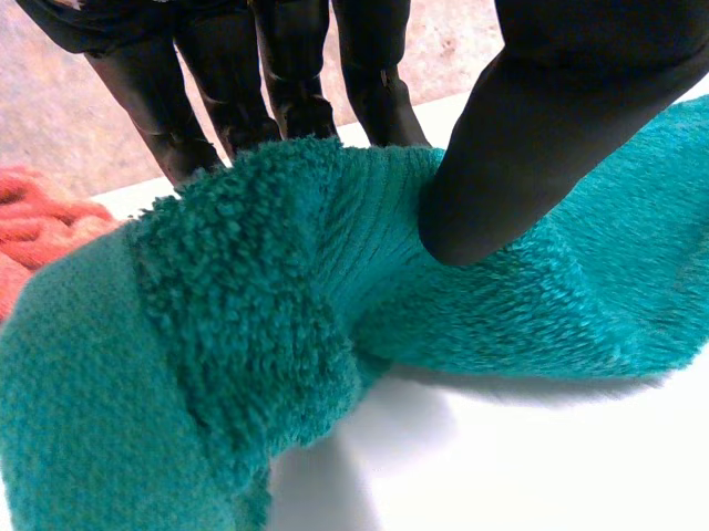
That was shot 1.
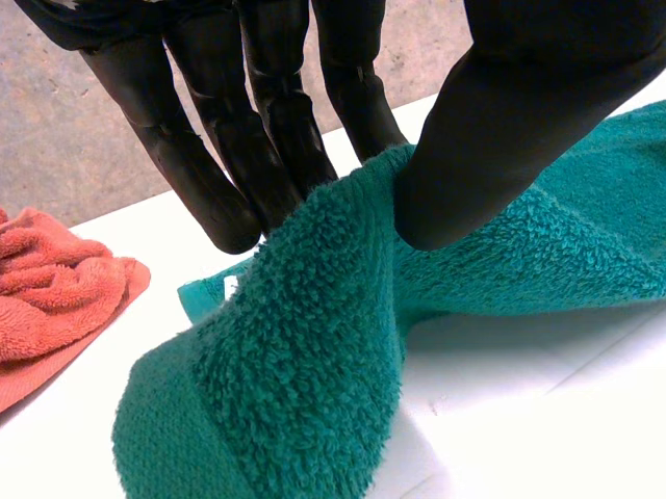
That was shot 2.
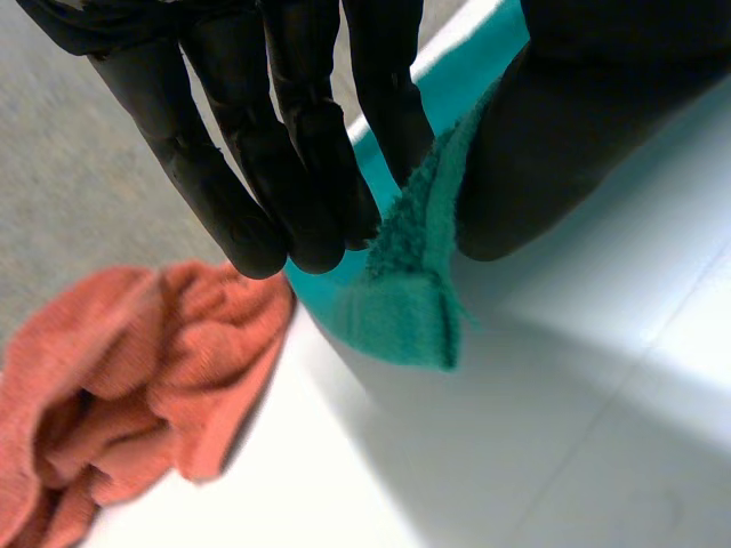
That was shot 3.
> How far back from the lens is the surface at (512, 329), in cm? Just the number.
17.6
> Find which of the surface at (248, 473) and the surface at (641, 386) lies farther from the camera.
surface at (248, 473)
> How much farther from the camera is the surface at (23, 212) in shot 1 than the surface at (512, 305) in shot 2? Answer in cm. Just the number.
10.1
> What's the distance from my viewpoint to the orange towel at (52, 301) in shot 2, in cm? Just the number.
28.3
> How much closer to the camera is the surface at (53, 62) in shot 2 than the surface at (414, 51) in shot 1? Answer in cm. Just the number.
17.7
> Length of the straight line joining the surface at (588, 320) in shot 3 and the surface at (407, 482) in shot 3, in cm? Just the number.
8.9
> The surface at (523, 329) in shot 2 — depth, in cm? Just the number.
19.4
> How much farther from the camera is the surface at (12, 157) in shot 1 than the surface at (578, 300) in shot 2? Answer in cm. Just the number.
33.6
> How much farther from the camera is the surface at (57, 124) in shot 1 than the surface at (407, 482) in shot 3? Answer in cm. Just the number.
33.6
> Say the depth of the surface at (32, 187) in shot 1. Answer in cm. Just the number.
28.7
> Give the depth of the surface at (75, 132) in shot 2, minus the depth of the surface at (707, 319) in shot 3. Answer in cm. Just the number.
38.8
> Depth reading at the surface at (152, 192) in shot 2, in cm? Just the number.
59.4
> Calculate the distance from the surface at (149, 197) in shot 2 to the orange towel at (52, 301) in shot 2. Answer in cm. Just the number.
34.1
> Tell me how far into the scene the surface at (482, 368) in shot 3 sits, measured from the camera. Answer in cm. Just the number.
17.6
